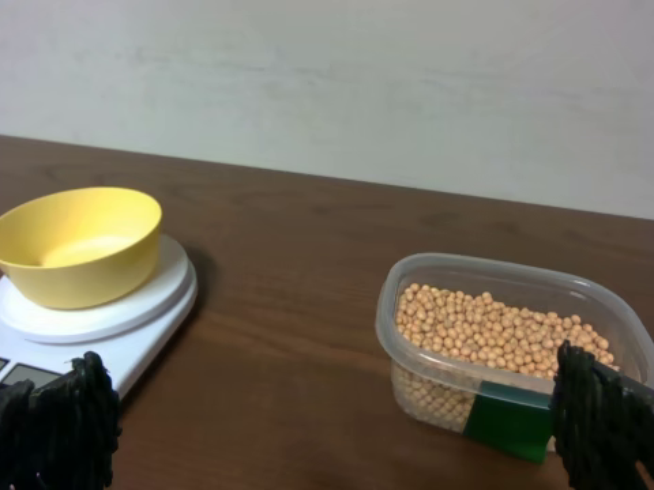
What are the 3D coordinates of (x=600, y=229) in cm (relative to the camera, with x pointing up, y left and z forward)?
(1.9, -32.2, 51.8)

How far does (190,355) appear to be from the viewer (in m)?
0.33

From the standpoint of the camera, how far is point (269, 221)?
0.51 m

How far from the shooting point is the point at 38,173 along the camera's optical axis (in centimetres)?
60.1

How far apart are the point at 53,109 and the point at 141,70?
0.579 feet

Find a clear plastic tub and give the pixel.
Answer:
(435, 395)

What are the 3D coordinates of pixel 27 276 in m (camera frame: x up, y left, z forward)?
(-0.020, 0.190, 0.278)

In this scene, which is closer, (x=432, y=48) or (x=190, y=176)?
(x=432, y=48)

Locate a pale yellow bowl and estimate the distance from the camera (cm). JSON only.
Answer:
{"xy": [74, 244], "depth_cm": 35.9}

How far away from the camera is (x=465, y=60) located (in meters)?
0.52

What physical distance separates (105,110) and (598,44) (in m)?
0.65

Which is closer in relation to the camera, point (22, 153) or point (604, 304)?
point (604, 304)

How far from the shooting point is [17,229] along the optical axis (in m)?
0.33

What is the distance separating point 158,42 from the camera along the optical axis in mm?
588

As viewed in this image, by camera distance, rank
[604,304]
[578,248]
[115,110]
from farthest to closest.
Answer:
[115,110], [578,248], [604,304]

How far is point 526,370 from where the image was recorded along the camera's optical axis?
26.8 centimetres

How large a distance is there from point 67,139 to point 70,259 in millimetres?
441

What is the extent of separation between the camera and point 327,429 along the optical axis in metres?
0.28

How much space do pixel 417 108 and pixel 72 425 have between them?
0.54 m
